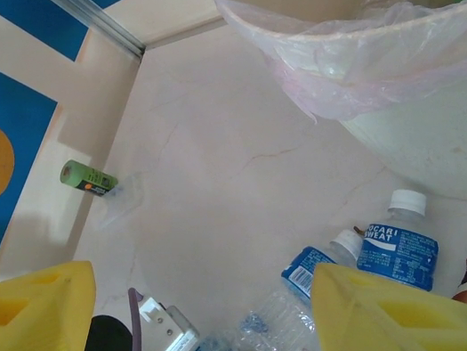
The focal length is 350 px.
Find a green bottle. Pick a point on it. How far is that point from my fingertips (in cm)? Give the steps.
Where the fingertips would meet: at (203, 279), depth ≈ 9.4 cm
Green bottle: at (76, 175), depth ≈ 67.3 cm
Ahead = object depth - fingertip depth = 67.3 - 9.4 = 57.9 cm
Right of the fingertips ≈ -23.6 cm
Down from the fingertips ≈ 0.8 cm
Straight-line distance = √(ahead² + right² + down²) = √(57.9² + (-23.6)² + 0.8²) = 62.5 cm
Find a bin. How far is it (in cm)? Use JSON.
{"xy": [398, 76], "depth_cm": 15.6}
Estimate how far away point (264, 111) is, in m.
0.560
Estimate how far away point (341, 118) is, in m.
0.214
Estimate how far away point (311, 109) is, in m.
0.229
